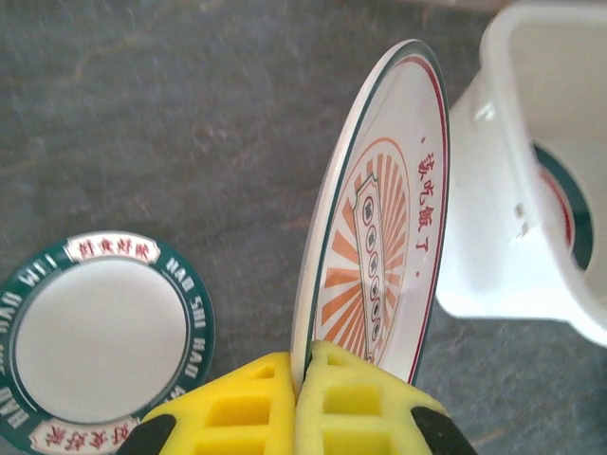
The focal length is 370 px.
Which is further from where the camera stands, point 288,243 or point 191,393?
point 288,243

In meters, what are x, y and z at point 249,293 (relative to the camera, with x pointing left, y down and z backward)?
(0.045, 0.060, -0.346)

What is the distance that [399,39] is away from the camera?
461 mm

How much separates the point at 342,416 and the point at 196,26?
45.6 cm

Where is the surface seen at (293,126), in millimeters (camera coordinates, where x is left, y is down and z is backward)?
(6, -110, -401)

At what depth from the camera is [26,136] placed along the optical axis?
35.0cm

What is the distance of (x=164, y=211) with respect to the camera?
353mm

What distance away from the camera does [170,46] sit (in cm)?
40.3

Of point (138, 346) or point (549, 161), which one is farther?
point (549, 161)

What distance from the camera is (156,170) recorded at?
1.190 feet

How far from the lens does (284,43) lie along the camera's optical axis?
16.90 inches

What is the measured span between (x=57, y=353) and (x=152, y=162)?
186 mm

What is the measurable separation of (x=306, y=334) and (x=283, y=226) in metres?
0.29

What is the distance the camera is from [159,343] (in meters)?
0.32

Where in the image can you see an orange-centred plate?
(379, 246)

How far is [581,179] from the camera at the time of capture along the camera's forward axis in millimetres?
444

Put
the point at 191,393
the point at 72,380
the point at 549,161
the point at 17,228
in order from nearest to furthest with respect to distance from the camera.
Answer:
the point at 191,393, the point at 72,380, the point at 17,228, the point at 549,161

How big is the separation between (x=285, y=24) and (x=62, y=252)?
1.128ft
